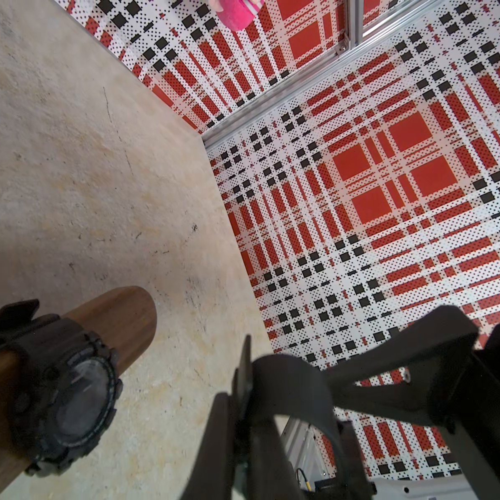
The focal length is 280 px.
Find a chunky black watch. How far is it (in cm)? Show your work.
Position in the image: (63, 410)
Endpoints: (21, 301), (89, 452)
Size in pixels = sqrt((89 - 21)^2 + (452 - 301)^2) = 166 px
Real size: about 7.9 cm
Depth = focal length * real size / size in pixels = 280 * 7.9 / 166 = 13.3 cm
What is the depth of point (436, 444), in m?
0.611
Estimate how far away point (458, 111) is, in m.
0.643
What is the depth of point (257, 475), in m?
0.060
